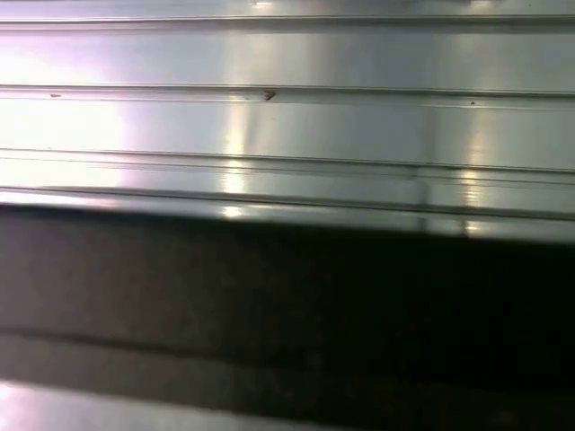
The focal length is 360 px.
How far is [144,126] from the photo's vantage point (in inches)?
8.43

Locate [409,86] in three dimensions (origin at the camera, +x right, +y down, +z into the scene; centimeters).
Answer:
(6.7, -7.3, 19.2)

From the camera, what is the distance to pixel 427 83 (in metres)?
0.191

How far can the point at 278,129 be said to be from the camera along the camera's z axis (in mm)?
205

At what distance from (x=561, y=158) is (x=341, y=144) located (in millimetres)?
113

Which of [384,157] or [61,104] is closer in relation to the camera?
[384,157]

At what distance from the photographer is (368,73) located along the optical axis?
0.642 feet

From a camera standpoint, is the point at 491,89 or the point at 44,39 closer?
the point at 491,89

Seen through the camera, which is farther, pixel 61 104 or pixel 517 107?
pixel 61 104

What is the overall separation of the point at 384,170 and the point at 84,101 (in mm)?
184

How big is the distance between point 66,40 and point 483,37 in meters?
0.239

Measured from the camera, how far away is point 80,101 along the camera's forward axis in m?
0.216

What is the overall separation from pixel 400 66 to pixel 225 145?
4.20 inches

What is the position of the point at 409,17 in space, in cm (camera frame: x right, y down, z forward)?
(6.8, -11.2, 19.4)

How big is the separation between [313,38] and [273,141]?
62 millimetres

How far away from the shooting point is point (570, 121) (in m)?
0.181

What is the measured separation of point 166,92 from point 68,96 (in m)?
0.063

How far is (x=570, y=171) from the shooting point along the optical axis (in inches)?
7.13

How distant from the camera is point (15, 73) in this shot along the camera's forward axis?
0.713 ft

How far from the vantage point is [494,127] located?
188 mm

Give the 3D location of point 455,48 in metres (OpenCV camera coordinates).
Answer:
(0.091, -0.092, 0.189)
